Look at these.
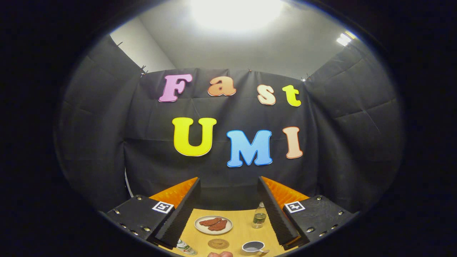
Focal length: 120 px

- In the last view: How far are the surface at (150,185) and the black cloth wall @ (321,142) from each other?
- 58.0 inches.
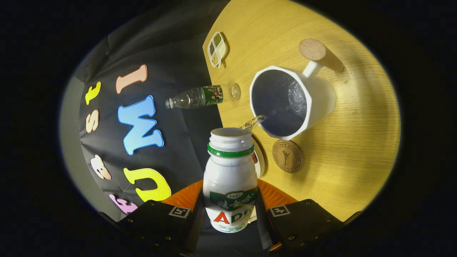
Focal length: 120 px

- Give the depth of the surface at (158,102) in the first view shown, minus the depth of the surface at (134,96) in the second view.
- 9.7 inches.
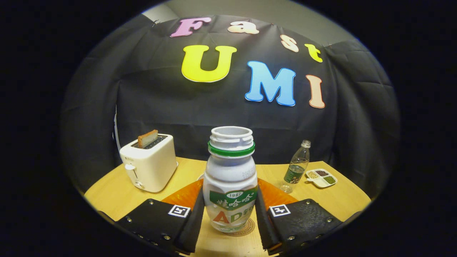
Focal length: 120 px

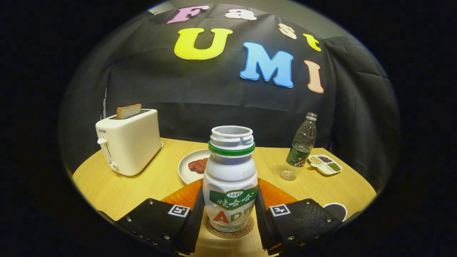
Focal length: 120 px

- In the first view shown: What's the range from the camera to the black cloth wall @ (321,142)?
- 33.3 inches.
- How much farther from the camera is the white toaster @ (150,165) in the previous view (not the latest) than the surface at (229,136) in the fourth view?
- 5.9 inches.
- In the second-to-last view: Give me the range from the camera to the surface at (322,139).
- 29.3 inches.
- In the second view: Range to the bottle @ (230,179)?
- 3.6 inches.
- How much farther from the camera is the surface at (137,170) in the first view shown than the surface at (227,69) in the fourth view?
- 5.5 inches.
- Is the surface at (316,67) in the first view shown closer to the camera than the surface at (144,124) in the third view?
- No.
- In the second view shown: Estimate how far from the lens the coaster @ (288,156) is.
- 8.4 inches.
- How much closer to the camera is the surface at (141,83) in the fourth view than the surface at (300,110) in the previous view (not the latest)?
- 9.8 inches.
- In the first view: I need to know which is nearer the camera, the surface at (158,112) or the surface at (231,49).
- The surface at (158,112).
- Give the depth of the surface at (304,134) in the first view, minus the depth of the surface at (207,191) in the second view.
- 31.9 inches.
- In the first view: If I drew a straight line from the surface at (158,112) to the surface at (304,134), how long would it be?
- 48.9 inches.
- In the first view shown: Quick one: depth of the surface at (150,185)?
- 24.5 inches.
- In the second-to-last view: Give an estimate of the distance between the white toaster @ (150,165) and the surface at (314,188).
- 22.6 inches.
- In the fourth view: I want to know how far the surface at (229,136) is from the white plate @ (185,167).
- 10.3 inches.
